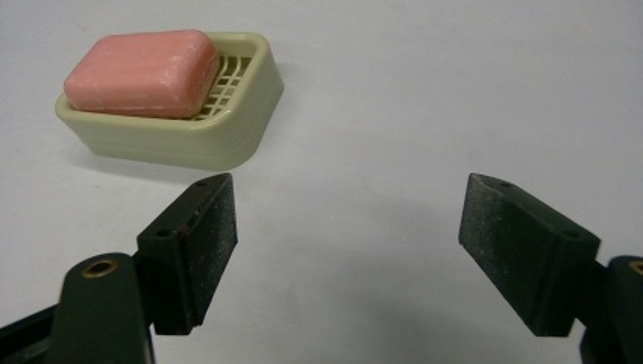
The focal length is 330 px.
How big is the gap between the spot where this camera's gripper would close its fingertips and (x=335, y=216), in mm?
50

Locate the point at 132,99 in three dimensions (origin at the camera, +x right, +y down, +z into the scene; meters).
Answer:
(-0.103, -0.045, 0.179)

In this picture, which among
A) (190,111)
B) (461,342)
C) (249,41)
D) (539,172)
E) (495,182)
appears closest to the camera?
(495,182)

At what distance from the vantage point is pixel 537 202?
7.8 centimetres

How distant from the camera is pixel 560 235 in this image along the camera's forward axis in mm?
66

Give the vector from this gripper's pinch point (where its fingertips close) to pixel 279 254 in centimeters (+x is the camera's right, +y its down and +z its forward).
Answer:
(-2.8, 2.7, 4.2)

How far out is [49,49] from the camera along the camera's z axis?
303 mm

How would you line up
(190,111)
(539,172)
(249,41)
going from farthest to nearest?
(249,41) > (190,111) > (539,172)

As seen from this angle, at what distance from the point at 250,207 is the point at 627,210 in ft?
0.561

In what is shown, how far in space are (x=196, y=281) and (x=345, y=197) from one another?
10.3cm

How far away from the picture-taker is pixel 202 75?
0.189 metres

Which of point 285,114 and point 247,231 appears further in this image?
point 285,114

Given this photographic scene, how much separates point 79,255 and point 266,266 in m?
0.102

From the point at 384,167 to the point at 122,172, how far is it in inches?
6.17

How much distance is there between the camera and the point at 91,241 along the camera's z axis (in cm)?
17.4

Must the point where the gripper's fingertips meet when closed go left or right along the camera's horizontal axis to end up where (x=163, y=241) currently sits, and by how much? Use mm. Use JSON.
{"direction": "left", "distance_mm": 40}

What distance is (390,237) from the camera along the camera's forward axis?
0.151m

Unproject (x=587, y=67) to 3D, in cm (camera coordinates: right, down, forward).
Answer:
(15.5, -6.6, 19.0)

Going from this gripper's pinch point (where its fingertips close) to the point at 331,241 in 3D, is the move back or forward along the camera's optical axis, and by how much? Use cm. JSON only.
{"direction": "forward", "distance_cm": 4.1}

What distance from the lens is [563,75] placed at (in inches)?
7.46

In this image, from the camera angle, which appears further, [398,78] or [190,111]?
[398,78]

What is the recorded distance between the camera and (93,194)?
0.193m

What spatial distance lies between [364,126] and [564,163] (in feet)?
0.330

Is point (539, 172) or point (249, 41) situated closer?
point (539, 172)

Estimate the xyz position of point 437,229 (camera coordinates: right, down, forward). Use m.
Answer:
(0.053, 0.022, 0.149)

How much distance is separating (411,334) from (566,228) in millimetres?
79

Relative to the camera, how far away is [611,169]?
153 millimetres
